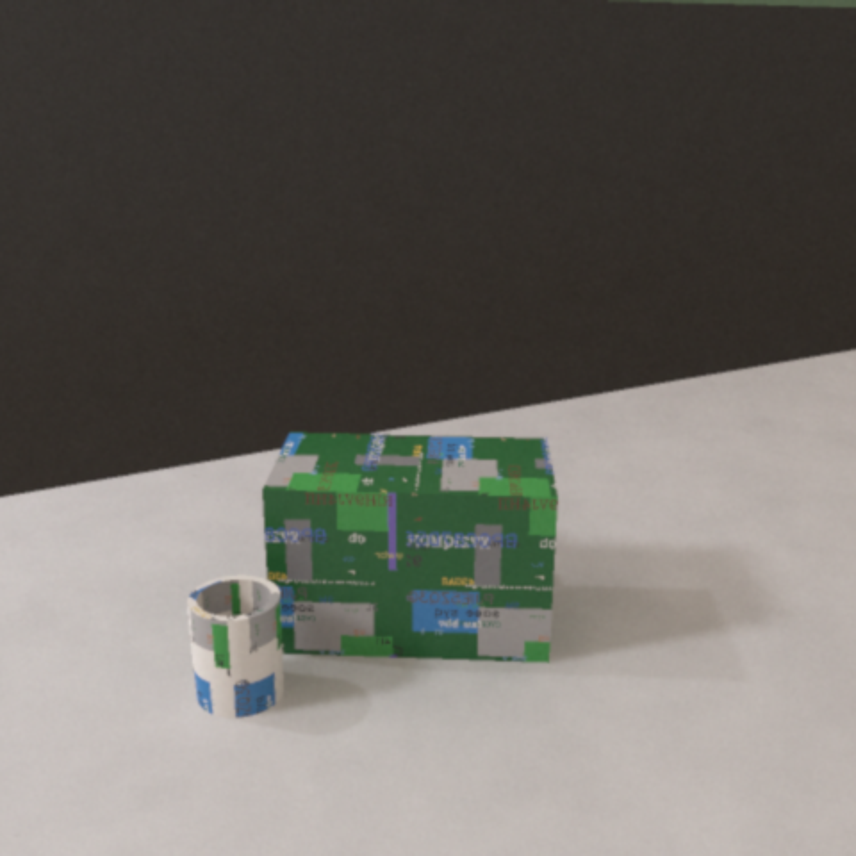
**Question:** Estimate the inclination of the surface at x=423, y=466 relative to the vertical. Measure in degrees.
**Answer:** 90

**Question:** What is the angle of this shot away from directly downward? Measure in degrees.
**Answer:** 70

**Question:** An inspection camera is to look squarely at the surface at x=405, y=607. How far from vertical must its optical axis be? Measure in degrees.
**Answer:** 90

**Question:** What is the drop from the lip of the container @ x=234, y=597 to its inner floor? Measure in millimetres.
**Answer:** 42

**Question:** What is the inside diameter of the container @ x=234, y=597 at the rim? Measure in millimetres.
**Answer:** 32

